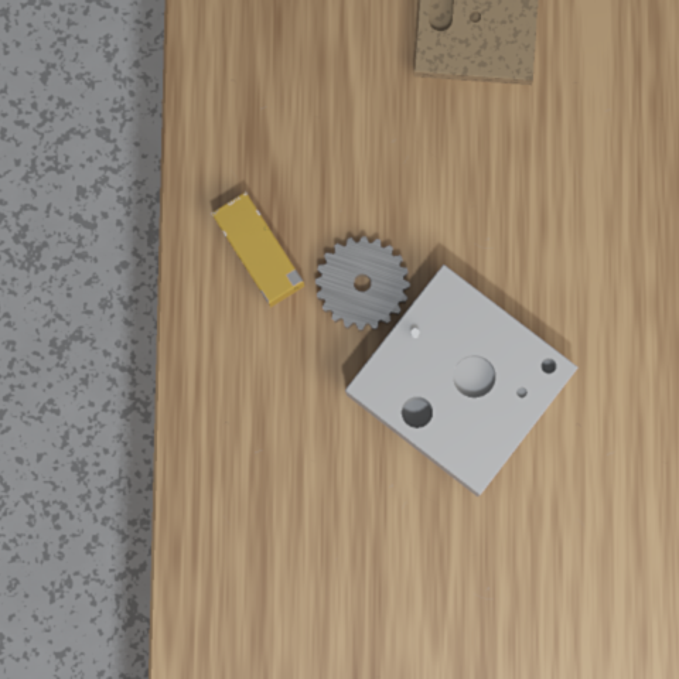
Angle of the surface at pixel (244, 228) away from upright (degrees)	90
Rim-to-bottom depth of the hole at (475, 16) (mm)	3
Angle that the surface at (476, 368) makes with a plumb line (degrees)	90
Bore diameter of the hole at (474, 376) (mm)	24
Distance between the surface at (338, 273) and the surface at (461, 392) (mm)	99
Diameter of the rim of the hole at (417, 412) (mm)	18
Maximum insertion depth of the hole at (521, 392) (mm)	5
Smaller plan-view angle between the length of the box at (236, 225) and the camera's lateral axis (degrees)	58
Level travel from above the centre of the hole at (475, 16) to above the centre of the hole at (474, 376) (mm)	212
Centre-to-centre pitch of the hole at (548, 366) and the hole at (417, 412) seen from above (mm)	77
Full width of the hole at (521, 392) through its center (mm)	6
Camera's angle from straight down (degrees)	8
